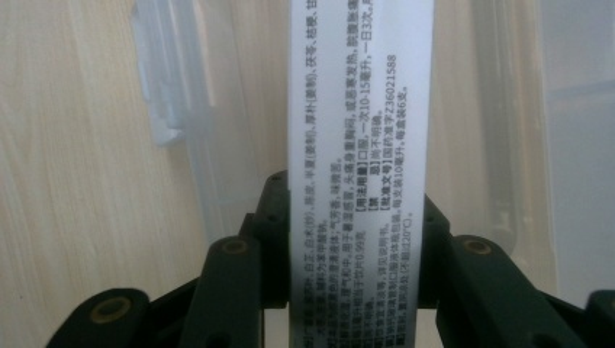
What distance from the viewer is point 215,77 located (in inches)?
8.19

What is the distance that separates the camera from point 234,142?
0.214 metres

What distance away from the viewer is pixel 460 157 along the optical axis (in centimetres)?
22.4

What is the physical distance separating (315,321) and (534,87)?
0.235 m

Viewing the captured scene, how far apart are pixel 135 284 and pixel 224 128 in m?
0.128

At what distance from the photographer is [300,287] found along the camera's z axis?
0.244ft

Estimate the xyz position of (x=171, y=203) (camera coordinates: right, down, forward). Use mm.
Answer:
(-93, 21, 217)

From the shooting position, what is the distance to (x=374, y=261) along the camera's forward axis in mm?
73

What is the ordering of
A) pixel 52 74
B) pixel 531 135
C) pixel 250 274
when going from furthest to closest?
pixel 531 135 → pixel 52 74 → pixel 250 274

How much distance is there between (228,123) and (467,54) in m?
0.170

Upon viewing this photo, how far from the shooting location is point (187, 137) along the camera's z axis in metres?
0.211

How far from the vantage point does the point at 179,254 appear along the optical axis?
0.221 meters

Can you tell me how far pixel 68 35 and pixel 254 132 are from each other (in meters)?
0.134

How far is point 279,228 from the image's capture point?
0.254ft

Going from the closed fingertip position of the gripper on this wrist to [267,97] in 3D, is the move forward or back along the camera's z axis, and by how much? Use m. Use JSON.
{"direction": "forward", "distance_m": 0.099}

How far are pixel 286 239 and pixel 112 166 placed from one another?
0.608 feet

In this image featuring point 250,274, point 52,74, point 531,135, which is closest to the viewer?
point 250,274

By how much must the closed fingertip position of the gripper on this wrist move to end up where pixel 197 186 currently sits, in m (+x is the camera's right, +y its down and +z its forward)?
(-0.083, 0.002, 0.104)

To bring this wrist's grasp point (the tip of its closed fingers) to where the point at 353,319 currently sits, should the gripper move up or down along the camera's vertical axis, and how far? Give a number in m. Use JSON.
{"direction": "down", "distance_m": 0.029}

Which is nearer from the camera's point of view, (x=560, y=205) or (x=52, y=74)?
(x=52, y=74)

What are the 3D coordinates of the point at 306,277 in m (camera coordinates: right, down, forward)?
(0.000, 0.024, 0.074)

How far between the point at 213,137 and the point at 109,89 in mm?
74

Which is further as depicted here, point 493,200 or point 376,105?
point 493,200

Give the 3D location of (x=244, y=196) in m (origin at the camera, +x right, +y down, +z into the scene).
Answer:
(-0.043, 0.016, 0.218)

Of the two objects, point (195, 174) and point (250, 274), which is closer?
point (250, 274)

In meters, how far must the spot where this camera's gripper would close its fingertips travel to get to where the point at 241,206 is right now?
0.120

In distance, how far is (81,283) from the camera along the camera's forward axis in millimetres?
220
